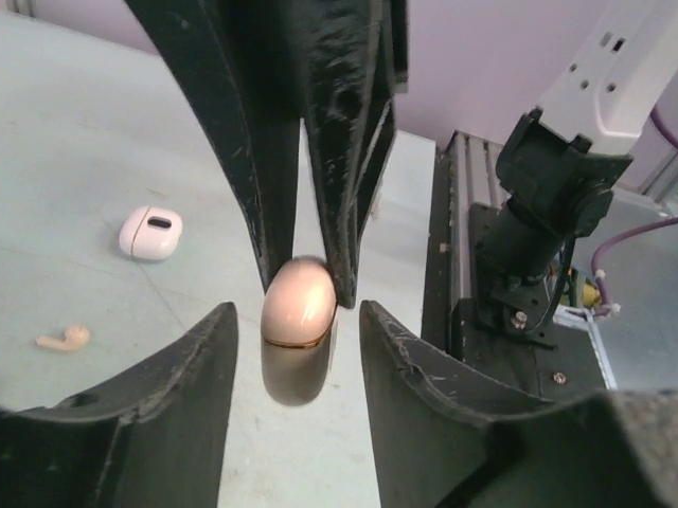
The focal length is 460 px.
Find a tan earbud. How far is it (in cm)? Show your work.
Pixel: (75, 339)
Opposite edges: (45, 347), (89, 332)
Span in pixels = √((89 − 45)² + (347 − 332)²) = 46 px
True span ≈ 2.8 cm
Depth = focal length × true span / span in pixels = 460 × 2.8 / 46 = 28.0 cm
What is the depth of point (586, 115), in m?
0.325
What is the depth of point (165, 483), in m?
0.077
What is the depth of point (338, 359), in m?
0.332
